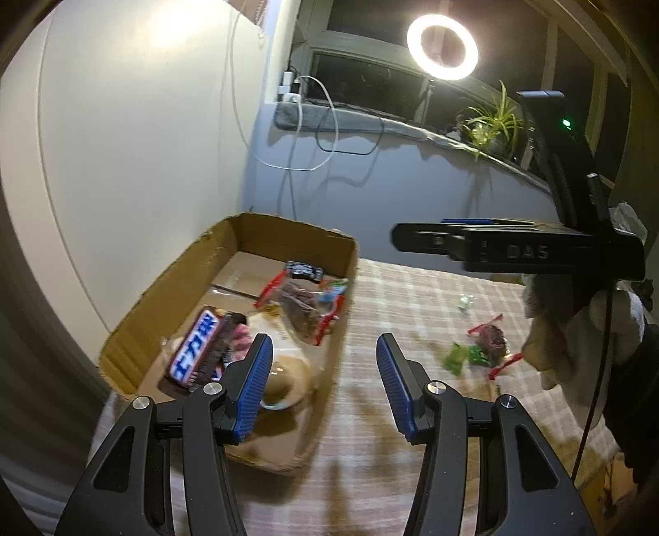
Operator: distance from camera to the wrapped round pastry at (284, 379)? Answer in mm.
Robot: 159
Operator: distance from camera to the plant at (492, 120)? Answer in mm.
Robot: 580
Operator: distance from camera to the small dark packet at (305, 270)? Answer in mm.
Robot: 316
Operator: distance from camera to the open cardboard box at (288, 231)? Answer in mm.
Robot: 317
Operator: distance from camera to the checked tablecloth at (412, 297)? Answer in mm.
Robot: 333
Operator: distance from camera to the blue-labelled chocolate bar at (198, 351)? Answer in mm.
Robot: 140
